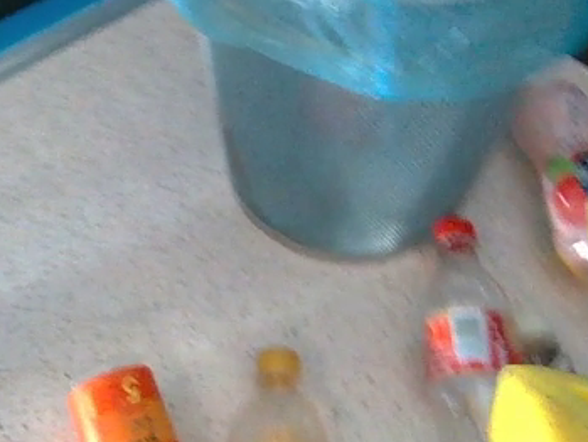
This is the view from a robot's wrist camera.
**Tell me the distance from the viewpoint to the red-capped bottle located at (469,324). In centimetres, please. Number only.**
45

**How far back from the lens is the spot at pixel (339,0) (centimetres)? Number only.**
29

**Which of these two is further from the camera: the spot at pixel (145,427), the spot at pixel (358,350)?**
spot at pixel (358,350)

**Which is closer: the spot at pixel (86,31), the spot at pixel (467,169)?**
spot at pixel (467,169)

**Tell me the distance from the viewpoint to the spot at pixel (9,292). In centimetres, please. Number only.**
51

